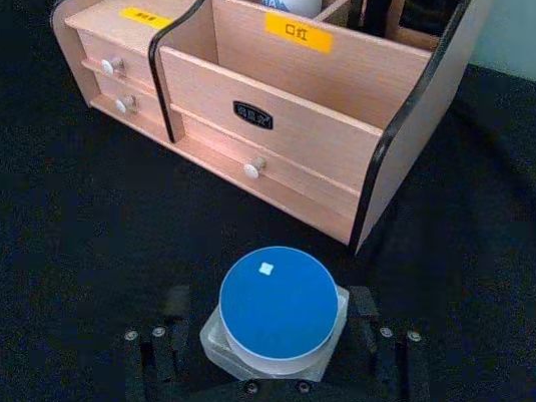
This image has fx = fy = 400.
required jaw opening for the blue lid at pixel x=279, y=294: 49 millimeters.
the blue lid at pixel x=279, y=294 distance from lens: 168 millimeters.
